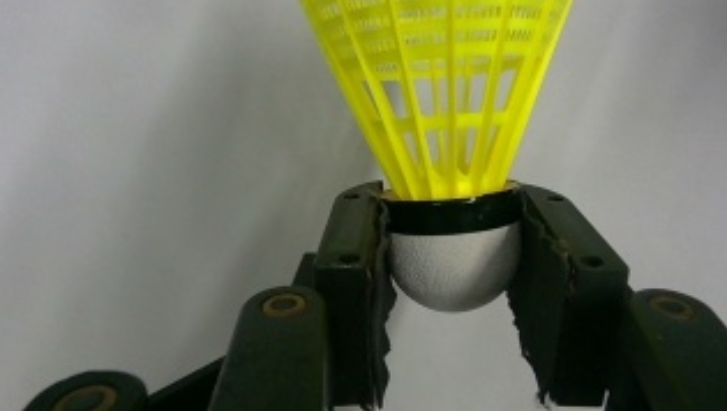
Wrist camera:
I'd like the distance from the camera to pixel column 255, row 275. (Unit: inches) Round it.
Answer:
6 inches.
Which is farther away in this picture, pixel column 220, row 137 or the shuttlecock at column 444, row 61?
Answer:
Pixel column 220, row 137.
Along the viewing direction, how far away is pixel column 176, row 38? (Unit: inches) Round it.
Answer:
6 inches.
Work out how far pixel column 635, row 384 is from the camera's viewpoint. (Unit: inches) Round it.
Answer:
2 inches.
How much is the distance from pixel column 220, row 137 to the shuttlecock at column 444, row 61? (Unit: inches) Round it.
Answer:
4 inches.
